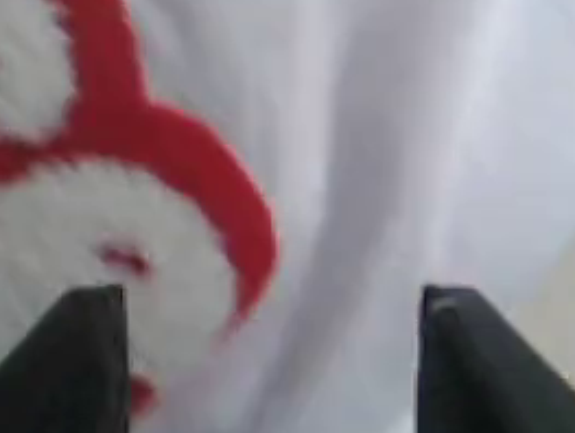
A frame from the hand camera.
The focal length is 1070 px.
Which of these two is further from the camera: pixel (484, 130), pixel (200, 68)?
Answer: pixel (484, 130)
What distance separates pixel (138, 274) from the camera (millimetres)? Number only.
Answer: 175
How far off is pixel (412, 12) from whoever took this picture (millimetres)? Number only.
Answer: 213
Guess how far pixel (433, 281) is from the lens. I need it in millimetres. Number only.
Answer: 214
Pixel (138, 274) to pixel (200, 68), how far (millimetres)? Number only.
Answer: 38
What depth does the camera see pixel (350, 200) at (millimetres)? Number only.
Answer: 202
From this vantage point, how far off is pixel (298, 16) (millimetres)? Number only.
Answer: 196
